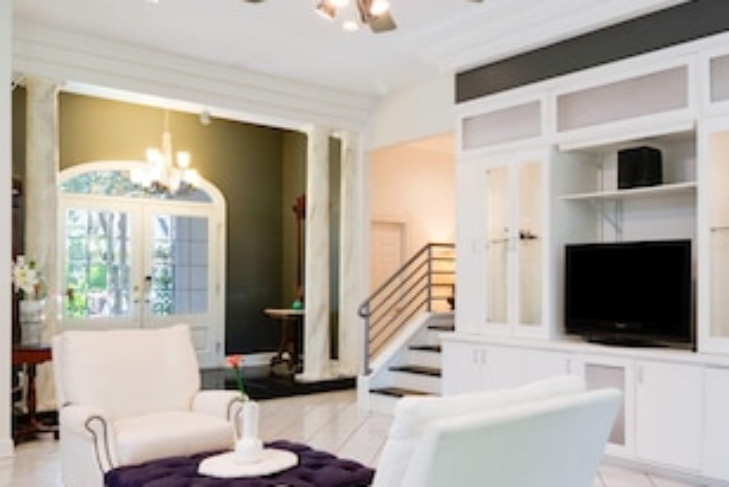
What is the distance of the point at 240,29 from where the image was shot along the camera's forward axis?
635 cm

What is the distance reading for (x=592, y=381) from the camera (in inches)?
190

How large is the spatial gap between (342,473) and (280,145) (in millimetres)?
8326

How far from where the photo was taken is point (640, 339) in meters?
4.70

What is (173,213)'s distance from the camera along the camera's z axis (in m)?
10.3

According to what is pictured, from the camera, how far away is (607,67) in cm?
492

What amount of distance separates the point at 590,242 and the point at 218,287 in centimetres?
640

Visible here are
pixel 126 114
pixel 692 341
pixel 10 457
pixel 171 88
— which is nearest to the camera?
pixel 692 341

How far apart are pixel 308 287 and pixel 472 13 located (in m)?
3.95

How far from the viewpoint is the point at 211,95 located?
7388 mm

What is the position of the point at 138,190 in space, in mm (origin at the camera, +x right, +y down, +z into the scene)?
(-2888, -664, 10082)

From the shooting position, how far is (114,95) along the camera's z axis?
7.17 metres

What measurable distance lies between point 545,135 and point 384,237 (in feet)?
14.2

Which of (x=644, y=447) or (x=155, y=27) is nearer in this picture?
(x=644, y=447)

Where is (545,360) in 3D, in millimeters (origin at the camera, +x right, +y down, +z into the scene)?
(1364, 879, 5125)

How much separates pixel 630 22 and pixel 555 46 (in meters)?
0.68

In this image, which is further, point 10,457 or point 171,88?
point 171,88

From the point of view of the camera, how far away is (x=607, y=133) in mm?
4908

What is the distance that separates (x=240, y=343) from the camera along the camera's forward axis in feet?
35.1

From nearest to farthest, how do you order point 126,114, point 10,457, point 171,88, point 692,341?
1. point 692,341
2. point 10,457
3. point 171,88
4. point 126,114

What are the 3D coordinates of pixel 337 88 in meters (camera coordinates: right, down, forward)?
(-0.24, -1.68, 8.10)

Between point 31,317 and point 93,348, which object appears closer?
point 93,348

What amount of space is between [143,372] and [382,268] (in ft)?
17.1
